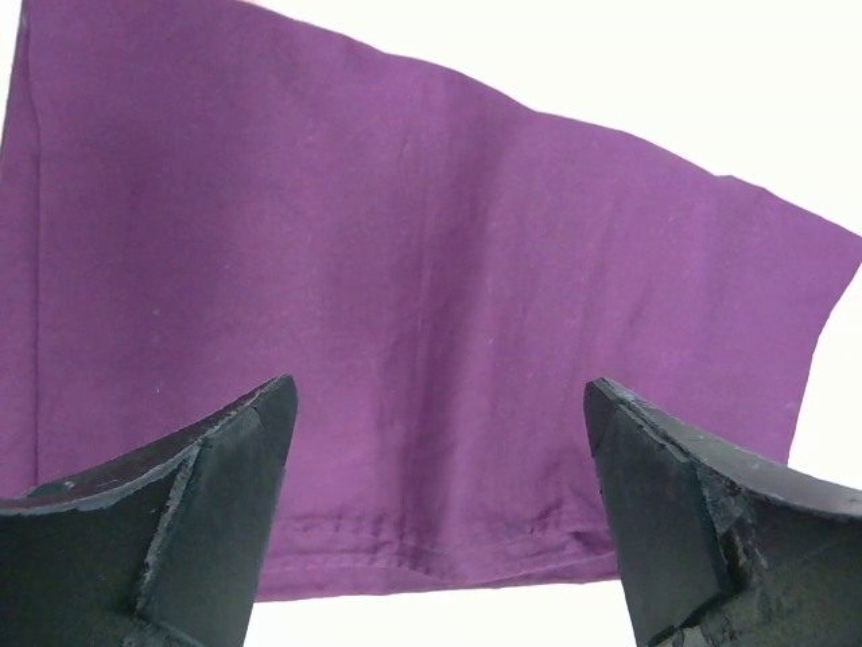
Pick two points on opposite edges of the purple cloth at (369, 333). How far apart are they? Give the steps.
True size ≈ 32.0 cm
Opposite edges: (275, 598), (462, 76)
Apparent size = √((462 - 275)² + (598 - 76)²) = 554 px
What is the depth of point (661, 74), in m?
0.373
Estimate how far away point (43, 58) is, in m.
0.230
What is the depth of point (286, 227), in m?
0.279
